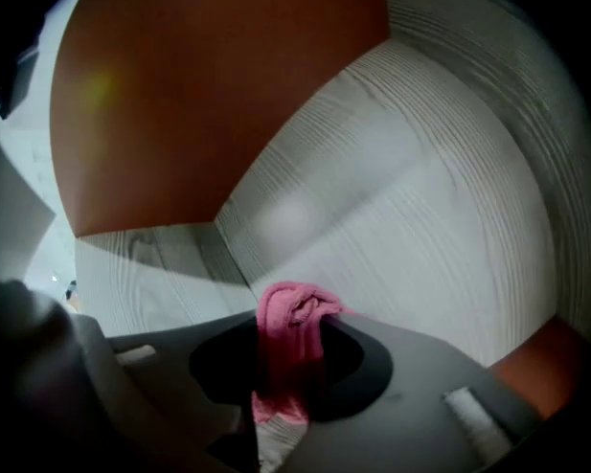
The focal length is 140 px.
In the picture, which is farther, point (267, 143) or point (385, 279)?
point (267, 143)

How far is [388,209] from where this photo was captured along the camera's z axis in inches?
2.98

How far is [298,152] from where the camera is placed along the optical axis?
0.315 feet

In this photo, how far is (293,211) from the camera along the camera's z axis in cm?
10.4

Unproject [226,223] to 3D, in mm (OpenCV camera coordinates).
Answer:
(-71, -13, 140)

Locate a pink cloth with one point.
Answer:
(290, 322)

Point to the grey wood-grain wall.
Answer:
(438, 203)

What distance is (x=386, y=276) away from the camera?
0.080 metres

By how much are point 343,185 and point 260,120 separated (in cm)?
7.2

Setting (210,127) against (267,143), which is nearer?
(210,127)

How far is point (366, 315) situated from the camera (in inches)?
3.49

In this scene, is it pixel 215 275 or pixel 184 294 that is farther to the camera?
pixel 215 275

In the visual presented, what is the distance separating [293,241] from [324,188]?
4.4 cm

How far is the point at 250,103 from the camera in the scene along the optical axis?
0.068 m

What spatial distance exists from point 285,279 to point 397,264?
0.082m

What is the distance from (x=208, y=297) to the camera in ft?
0.347

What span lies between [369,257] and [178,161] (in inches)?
5.35

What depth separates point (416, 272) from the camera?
0.072m

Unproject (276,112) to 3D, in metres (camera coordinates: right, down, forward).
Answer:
(-0.013, -0.087, 0.083)
